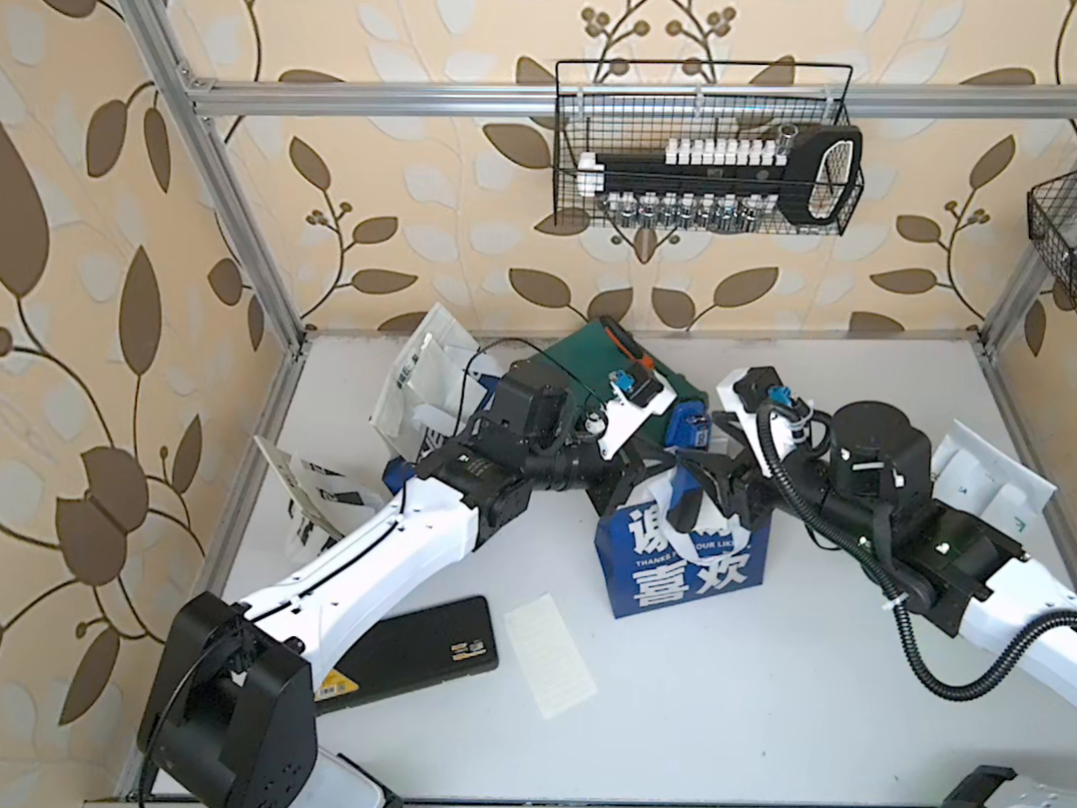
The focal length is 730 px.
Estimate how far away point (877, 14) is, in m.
0.870
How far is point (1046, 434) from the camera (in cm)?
115.9
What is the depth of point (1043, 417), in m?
1.165
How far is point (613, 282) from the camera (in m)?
1.179
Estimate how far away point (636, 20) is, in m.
0.873
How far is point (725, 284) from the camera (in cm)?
118.9
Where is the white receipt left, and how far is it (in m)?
(559, 675), 0.881 m
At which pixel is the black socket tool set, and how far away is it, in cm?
(807, 177), 82.8 cm
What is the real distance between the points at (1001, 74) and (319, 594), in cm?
97.8
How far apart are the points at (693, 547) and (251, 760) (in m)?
0.533
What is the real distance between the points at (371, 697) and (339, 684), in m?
0.040
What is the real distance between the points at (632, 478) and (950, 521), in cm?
26.9
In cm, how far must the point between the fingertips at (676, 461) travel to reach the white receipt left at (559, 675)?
31.0
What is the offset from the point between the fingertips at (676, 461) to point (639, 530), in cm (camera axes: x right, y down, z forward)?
-3.6, 8.2, 5.4
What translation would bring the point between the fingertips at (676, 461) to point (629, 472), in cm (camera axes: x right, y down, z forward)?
-5.4, 0.4, -9.1
